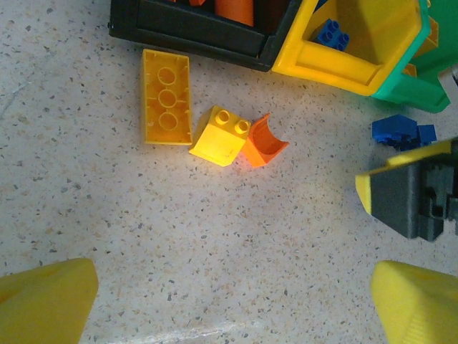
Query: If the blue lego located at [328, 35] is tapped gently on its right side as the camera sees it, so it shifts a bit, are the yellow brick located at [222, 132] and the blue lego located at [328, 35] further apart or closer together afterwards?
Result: closer together
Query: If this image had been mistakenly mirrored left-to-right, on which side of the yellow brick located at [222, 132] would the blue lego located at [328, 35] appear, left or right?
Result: left
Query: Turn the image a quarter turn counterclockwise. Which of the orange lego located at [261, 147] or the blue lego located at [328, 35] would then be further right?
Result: the orange lego
